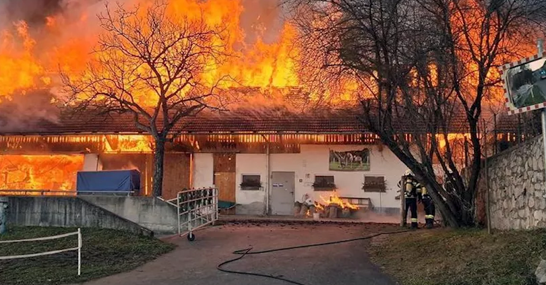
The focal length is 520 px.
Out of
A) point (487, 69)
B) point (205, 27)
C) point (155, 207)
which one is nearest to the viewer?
point (487, 69)

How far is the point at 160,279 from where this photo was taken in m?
9.92

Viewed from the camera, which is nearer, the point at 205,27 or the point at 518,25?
the point at 518,25

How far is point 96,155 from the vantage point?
24.1 m

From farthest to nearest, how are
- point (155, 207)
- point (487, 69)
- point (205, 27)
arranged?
point (205, 27)
point (155, 207)
point (487, 69)

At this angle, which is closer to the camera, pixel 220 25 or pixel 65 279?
pixel 65 279

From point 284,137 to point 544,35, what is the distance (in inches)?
475

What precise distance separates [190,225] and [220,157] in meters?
8.83

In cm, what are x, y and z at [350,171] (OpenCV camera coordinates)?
(343, 127, 2309)

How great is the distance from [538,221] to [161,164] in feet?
39.9

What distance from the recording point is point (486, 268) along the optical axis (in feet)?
28.4

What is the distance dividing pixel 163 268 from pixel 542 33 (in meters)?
11.2

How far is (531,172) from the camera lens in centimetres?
1025

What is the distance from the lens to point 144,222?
15630 mm

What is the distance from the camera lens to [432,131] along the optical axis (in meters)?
13.2

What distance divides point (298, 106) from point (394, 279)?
15.2m

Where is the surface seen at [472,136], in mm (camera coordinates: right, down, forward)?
(4878, -153, 12856)

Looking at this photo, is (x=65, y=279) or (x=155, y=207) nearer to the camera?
(x=65, y=279)

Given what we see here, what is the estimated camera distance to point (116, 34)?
20640mm

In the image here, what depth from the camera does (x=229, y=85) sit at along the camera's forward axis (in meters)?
25.6

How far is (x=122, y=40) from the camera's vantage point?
69.1 feet

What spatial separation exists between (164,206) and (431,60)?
339 inches

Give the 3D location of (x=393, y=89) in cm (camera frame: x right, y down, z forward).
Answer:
(303, -135, 1317)
